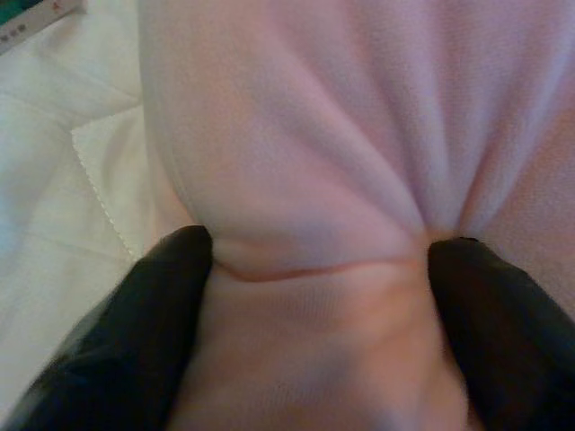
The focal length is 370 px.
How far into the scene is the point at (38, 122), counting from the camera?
~12.6cm
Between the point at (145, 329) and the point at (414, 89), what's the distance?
~6.8cm
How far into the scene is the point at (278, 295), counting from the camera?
~7.6cm
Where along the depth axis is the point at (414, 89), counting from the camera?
~7.4cm
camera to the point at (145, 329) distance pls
~6.2cm
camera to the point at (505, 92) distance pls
~7.5cm
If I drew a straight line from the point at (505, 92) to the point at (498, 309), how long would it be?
~4.4cm
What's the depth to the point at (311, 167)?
~7.5cm
